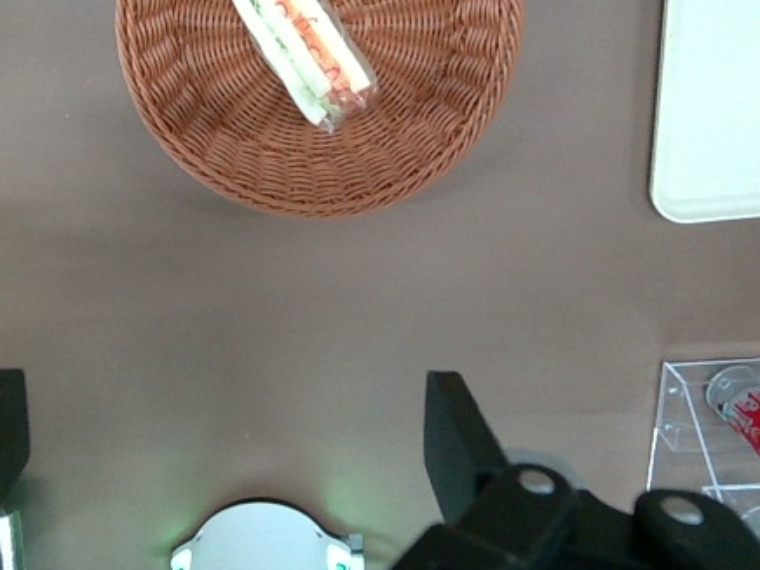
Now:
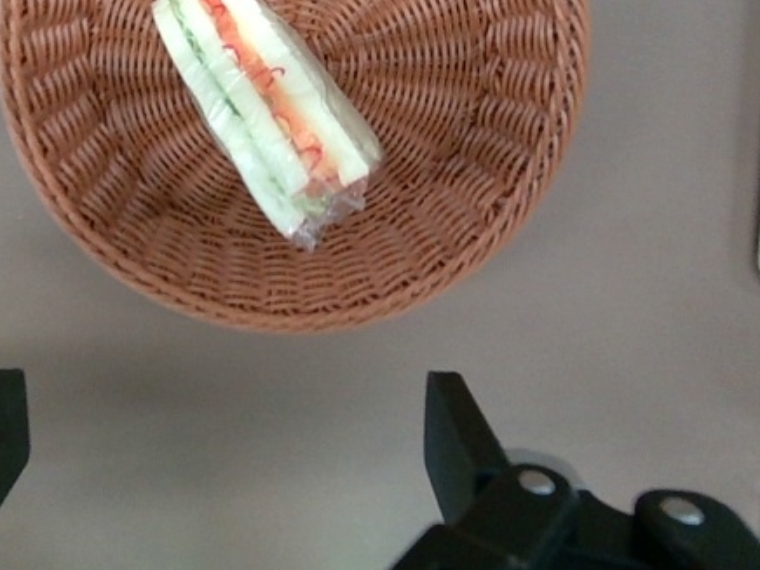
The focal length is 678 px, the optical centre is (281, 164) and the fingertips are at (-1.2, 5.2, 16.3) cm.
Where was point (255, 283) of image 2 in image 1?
[282, 182]
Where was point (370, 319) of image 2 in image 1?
[363, 210]
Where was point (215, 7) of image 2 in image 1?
out of view
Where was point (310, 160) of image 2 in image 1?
[332, 76]
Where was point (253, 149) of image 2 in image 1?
[294, 68]
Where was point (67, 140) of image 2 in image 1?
[156, 68]
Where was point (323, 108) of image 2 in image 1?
[342, 44]
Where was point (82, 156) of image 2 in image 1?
[165, 81]
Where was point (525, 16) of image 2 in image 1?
out of view
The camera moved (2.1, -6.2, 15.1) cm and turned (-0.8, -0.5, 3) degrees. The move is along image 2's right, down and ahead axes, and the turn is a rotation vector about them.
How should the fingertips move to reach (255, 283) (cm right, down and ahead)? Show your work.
Same point in image 1: (282, 182)
Lens distortion: small
With the camera's turn undone = (282, 182) rotated by (0.8, 0.5, -3) degrees = (289, 172)
Disparity in y = 172 - 283 = -111 px
Pixels from centre = 172 - 164 = 8 px
Depth = (focal length * move down - pixels from centre * move ahead) / disparity = (678 * (-6.2) - 8 * 15.1) / (-111) = (-4203.6 - 120.8) / (-111) = -4324.4 / (-111) = 39.0 cm
Right of the camera = (x - centre x) * depth / focal length = (255 - 281) * 39.0 / 678 = -1.5 cm
Down from the camera = (y - centre y) * depth / focal length = (283 - 164) * 39.0 / 678 = 6.8 cm
From the fingertips = (right, down, depth) - fingertips = (-1.5, 6.8, 39.0) - (-1.2, 5.2, 16.3) = (-0.3, 1.6, 22.7) cm
Between the fingers? no
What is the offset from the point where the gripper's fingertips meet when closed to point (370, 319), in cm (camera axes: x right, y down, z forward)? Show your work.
Same point in image 1: (363, 210)
Lens distortion: small
With the camera's turn undone = (363, 210) rotated by (0.8, 0.5, -3) degrees = (371, 196)
Disparity in y = 196 - 319 = -123 px
Pixels from centre = 196 - 164 = 32 px
Depth = (focal length * move down - pixels from centre * move ahead) / disparity = (678 * (-6.2) - 32 * 15.1) / (-123) = (-4203.6 - 483.2) / (-123) = -4686.8 / (-123) = 38.1 cm
Right of the camera = (x - centre x) * depth / focal length = (370 - 281) * 38.1 / 678 = 5.0 cm
Down from the camera = (y - centre y) * depth / focal length = (319 - 164) * 38.1 / 678 = 8.7 cm
From the fingertips = (right, down, depth) - fingertips = (5.0, 8.7, 38.1) - (-1.2, 5.2, 16.3) = (6.2, 3.5, 21.8) cm
Between the fingers? no
